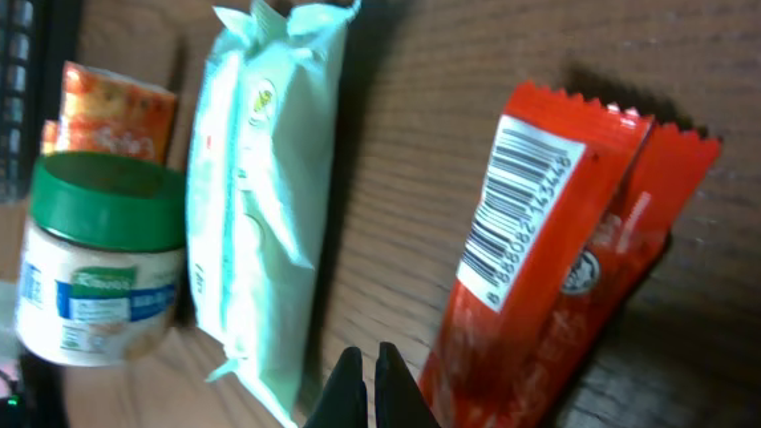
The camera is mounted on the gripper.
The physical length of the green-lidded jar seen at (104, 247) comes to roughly 9.6 centimeters.
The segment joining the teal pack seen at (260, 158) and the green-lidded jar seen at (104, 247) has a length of 9.8 centimeters.
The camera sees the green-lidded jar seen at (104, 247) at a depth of 17.2 centimeters.
